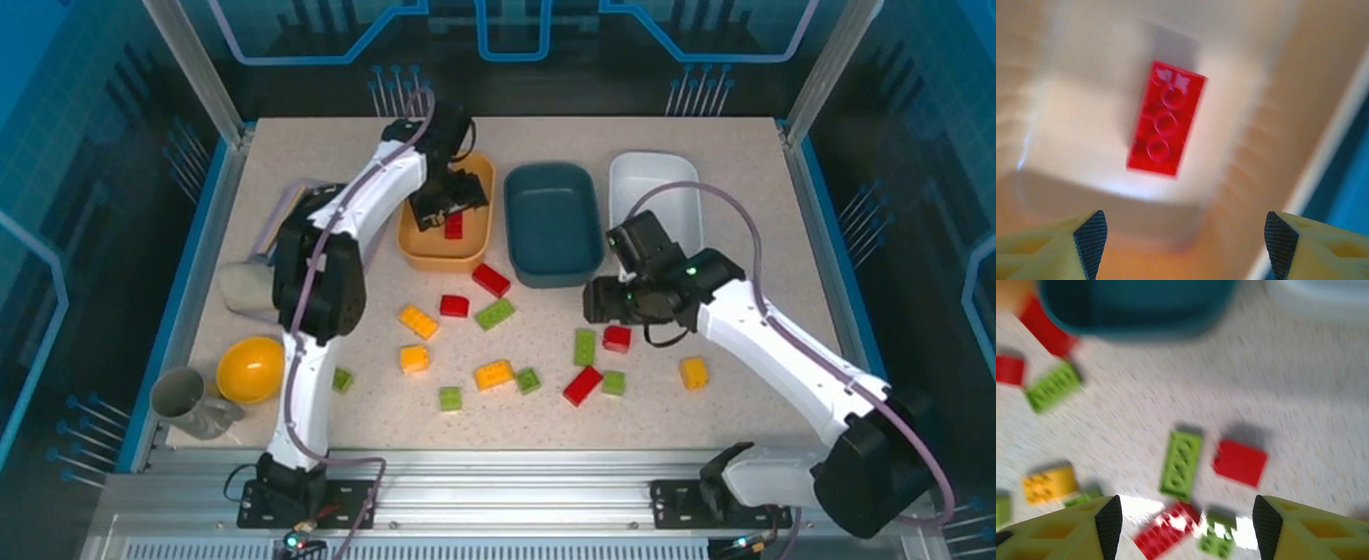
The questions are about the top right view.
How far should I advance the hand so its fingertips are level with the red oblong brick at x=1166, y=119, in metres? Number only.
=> 0.053
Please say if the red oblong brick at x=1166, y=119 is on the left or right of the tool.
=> left
